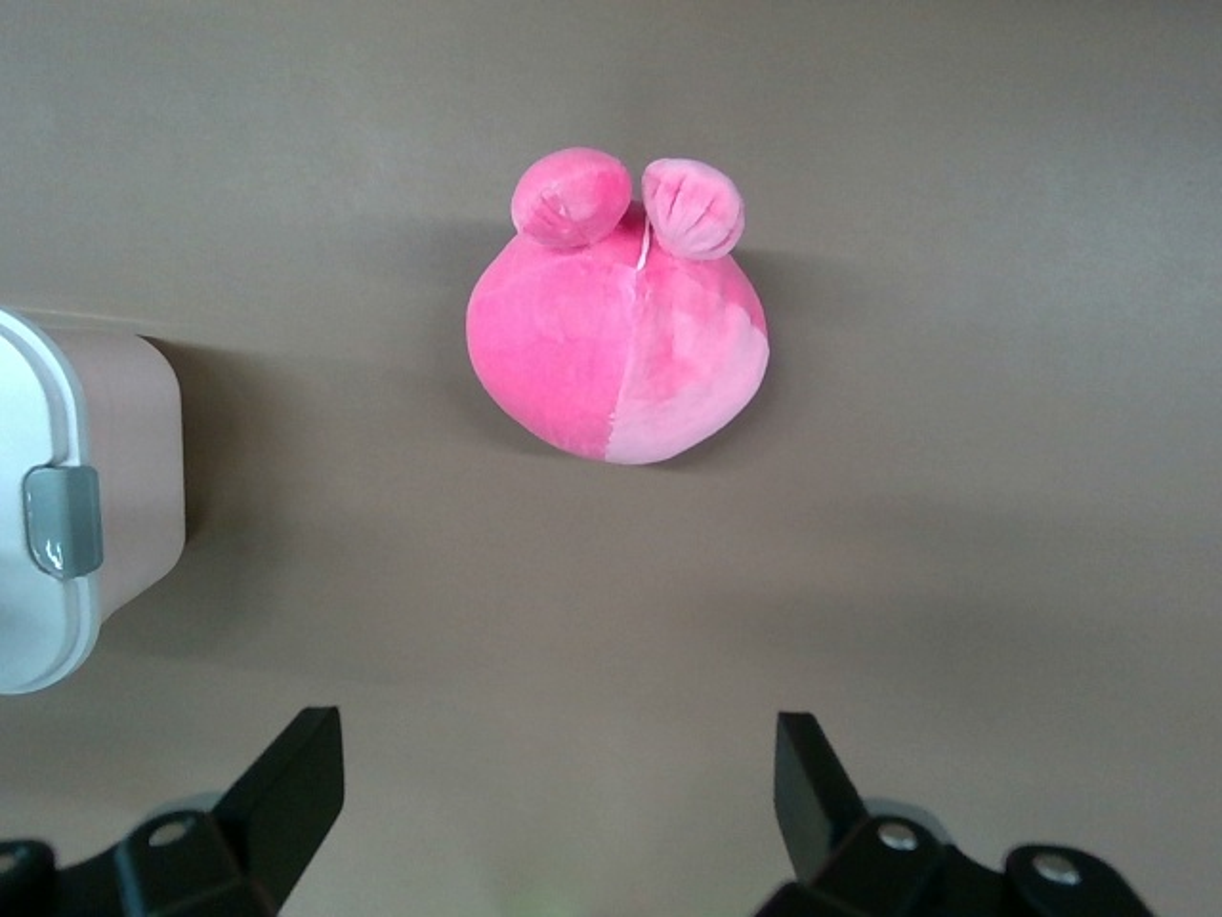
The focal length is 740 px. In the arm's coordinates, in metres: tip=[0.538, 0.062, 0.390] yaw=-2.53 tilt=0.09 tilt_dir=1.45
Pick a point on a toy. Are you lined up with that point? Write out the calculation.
Toy: pixel (617, 333)
Where the gripper would land: (627, 445)
Gap right in the picture ≈ 0.000 m
Gap up in the picture ≈ 0.084 m
Picture right, in the arm's axes = (cos(yaw), sin(yaw)) = (cos(-2.53), sin(-2.53)) = (-0.819, -0.574)
Picture up, in the arm's axes = (-sin(yaw), cos(yaw)) = (0.574, -0.819)
Move = gap right × picture right + gap up × picture up = 0.000 × (-0.819, -0.574) + 0.084 × (0.574, -0.819) = (0.048, -0.069) m
New position = tip + move = (0.538, 0.062) + (0.048, -0.069) = (0.586, -0.007) m
Length of the move = √(0.048² + (-0.069)²) = 0.084 m
Lined up (within 0.02 m)? 0.084 ≥ 0.02, so no
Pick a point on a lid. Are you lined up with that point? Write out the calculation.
Lid: pixel (48, 482)
Where the gripper would land: (627, 445)
Gap right in the picture ≈ -0.322 m
Gap up in the picture ≈ 0.005 m, ignoring height (the point only appears below the landing spot because of the viewpoint)
Picture right, in the arm's axes = (cos(yaw), sin(yaw)) = (cos(-2.53), sin(-2.53)) = (-0.819, -0.574)
Picture up, in the arm's axes = (-sin(yaw), cos(yaw)) = (0.574, -0.819)
Move = gap right × picture right + gap up × picture up = -0.322 × (-0.819, -0.574) + 0.005 × (0.574, -0.819) = (0.267, 0.181) m
New position = tip + move = (0.538, 0.062) + (0.267, 0.181) = (0.805, 0.243) m
Length of the move = √(0.267² + 0.181²) = 0.323 m
Lined up (within 0.02 m)? 0.323 ≥ 0.02, so no
